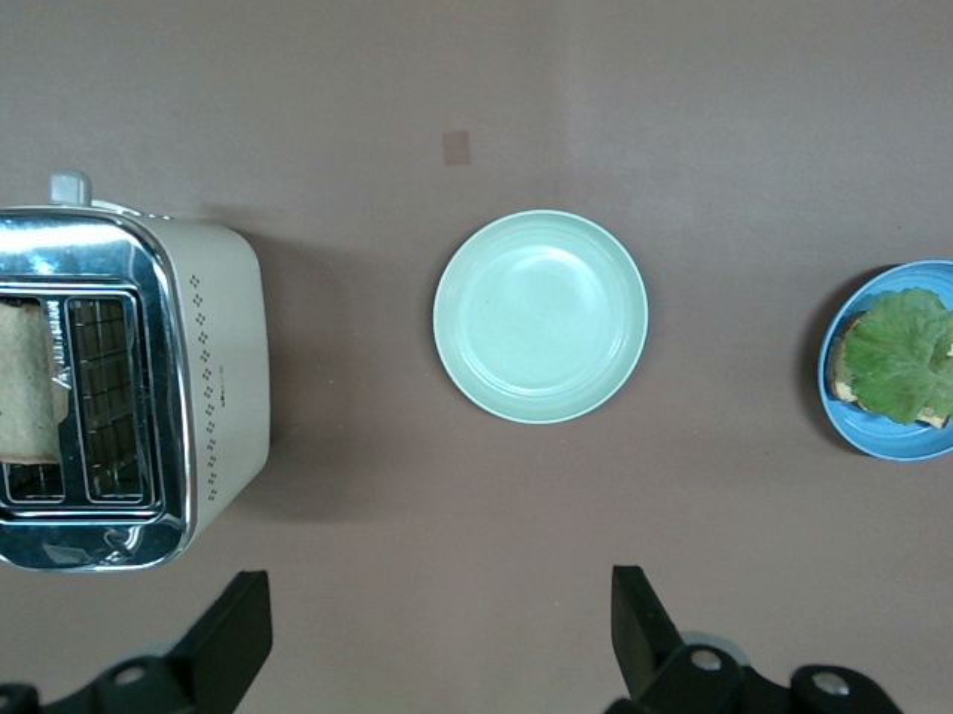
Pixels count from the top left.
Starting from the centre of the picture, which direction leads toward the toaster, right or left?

left

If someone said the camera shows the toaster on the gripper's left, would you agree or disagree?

agree

